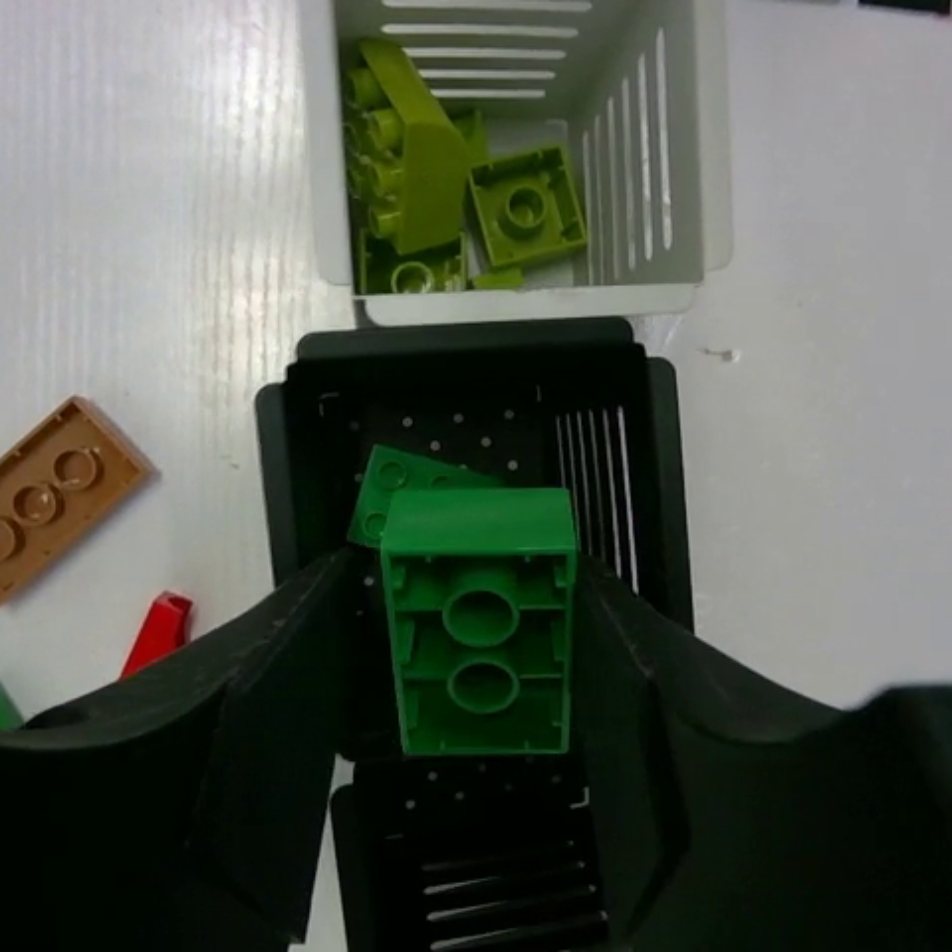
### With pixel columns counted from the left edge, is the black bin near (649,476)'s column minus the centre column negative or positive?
Positive.

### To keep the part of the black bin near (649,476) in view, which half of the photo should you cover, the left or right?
Left.

